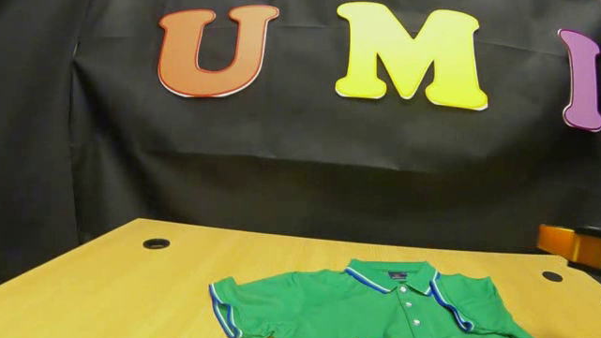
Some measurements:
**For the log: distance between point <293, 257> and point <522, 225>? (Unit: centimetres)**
Close to 51.6 centimetres.

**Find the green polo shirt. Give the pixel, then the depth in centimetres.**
<370, 334>, 28.9 centimetres

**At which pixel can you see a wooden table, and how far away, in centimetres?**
<67, 321>, 25.1 centimetres

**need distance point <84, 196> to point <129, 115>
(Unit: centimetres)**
I get 27.4 centimetres.

